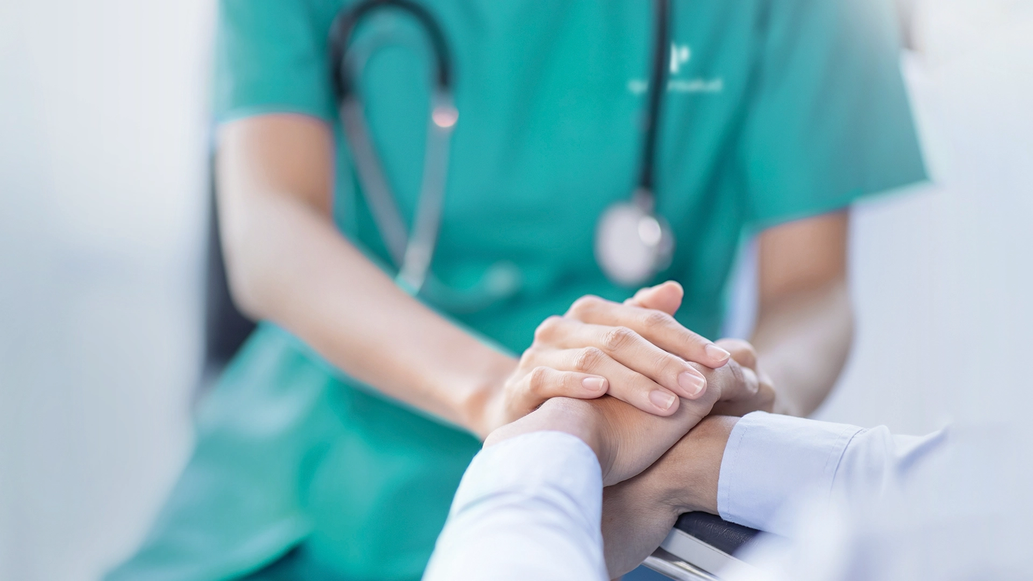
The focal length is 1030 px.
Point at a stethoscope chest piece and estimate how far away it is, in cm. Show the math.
Position in the image: (632, 242)
Edge pixels: (631, 287), (636, 192)
Size in the image = √((636 - 631)² + (287 - 192)²) = 95 px
True size ≈ 6.5 cm
Depth = focal length · true size / size in the image = 1030 · 6.5 / 95 = 70.5 cm
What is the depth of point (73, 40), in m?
0.814
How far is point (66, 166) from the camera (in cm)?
81.0
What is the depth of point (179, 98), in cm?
87.1
